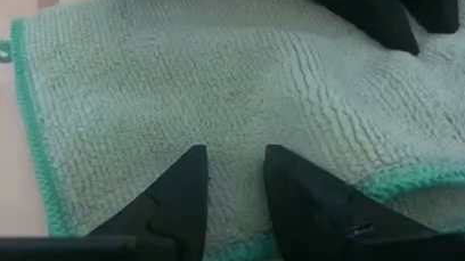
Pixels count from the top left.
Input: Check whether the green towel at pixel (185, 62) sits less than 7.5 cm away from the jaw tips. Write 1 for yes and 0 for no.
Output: 1
